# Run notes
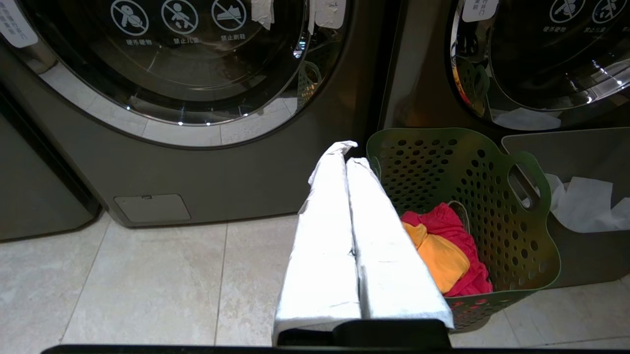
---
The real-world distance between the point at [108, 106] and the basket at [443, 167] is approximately 725 millimeters.
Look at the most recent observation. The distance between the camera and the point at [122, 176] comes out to 716 millimeters.
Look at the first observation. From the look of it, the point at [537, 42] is 576 millimeters from the camera.
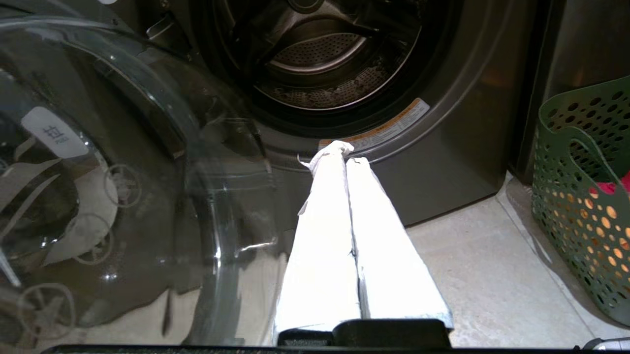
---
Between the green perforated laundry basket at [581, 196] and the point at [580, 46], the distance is 266 millimeters.
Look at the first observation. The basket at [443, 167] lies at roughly 775 millimeters from the camera.
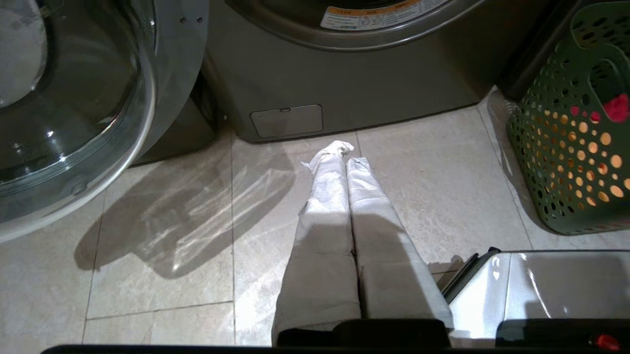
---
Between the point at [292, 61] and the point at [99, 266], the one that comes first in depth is the point at [292, 61].
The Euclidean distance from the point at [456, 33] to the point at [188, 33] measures 466 millimeters.
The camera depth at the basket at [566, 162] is 580 millimeters.
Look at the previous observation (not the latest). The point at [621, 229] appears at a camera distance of 456 millimeters.
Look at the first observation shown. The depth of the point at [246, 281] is 773 millimeters.
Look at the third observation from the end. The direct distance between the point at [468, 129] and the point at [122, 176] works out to 778 millimeters.
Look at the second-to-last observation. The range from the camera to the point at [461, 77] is 594 millimeters.
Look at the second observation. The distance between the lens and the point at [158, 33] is 466 millimeters.
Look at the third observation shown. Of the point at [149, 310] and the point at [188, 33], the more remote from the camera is the point at [149, 310].
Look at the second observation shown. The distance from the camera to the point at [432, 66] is 588 millimeters.
